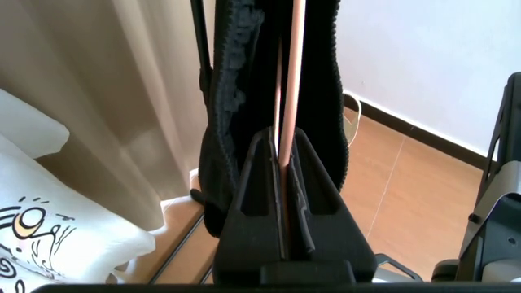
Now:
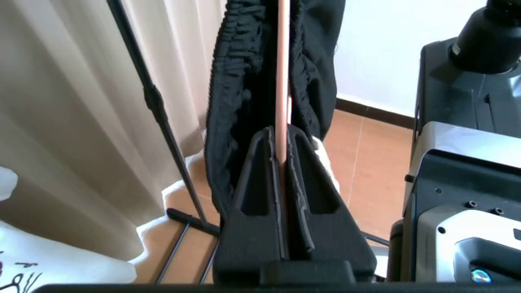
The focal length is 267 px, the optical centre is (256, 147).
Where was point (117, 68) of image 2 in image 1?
[175, 44]
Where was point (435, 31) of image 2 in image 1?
[513, 57]
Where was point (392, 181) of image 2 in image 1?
[425, 209]
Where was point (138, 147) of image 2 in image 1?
[178, 124]
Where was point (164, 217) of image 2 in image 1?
[188, 197]
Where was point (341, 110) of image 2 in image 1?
[380, 123]
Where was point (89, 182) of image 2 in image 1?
[128, 150]
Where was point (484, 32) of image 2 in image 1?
out of view
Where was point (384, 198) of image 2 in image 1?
[413, 225]
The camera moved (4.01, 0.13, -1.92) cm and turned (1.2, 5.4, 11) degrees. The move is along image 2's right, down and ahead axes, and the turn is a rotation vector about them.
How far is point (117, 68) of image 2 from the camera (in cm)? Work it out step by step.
Same point in image 1: (175, 44)
Lens distortion: small
Without the rotation = (175, 44) rotated by (-1.2, -5.4, -11) degrees = (129, 67)
Shift in x = 129 − 117 = 12 px
Pixels from centre = 129 − 256 = -127 px
Depth = (focal length × move right − pixels from centre × move ahead) ÷ shift = (267 × 4.01 − (-127) × (-1.92)) ÷ 12 = (1070.67 − 243.84) ÷ 12 = 826.83 ÷ 12 = 68.9 cm
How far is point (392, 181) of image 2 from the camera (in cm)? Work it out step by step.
Same point in image 1: (425, 209)
Lens distortion: small
Without the rotation = (425, 209) rotated by (-1.2, -5.4, -11) degrees = (401, 182)
Shift in x = 401 − 392 = 9 px, too small to triangulate
Estimated depth ≈ 142.9 cm
